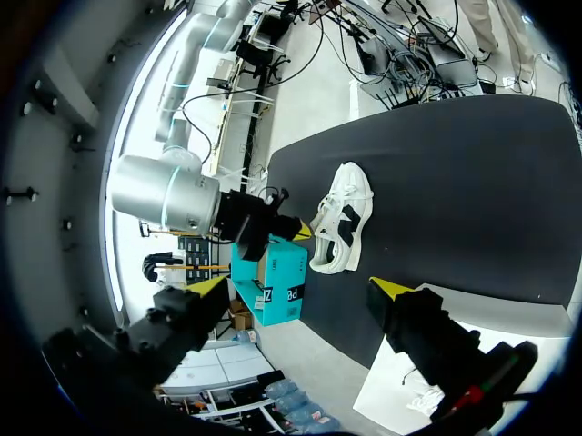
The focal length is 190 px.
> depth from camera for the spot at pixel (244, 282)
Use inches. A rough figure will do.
roughly 36 in
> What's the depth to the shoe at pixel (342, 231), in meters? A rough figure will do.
roughly 0.44 m
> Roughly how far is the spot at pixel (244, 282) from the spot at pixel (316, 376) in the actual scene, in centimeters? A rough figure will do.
roughly 171 cm
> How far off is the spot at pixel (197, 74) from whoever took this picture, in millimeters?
roughly 2614 mm
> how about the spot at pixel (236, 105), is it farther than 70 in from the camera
yep
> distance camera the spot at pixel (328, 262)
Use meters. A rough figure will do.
roughly 0.49 m
